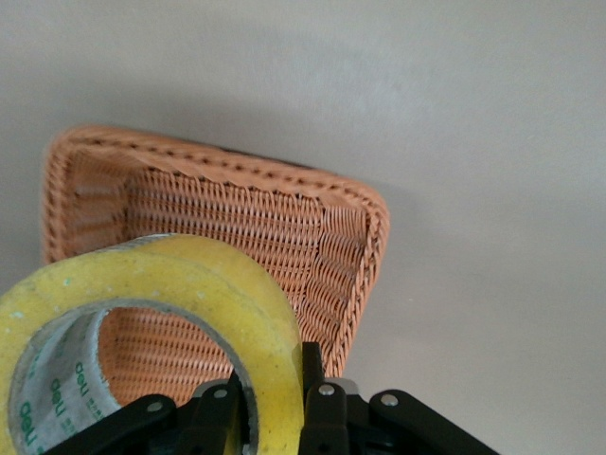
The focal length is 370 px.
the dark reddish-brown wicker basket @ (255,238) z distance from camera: 12.8 in
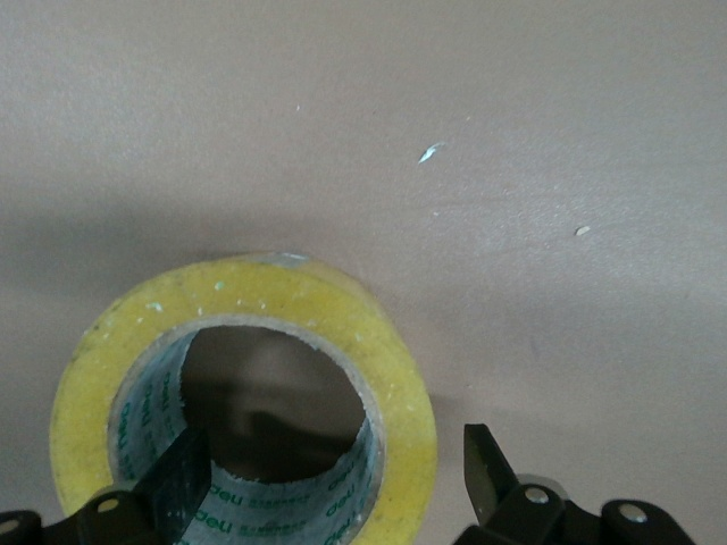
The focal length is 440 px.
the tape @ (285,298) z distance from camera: 4.8 in
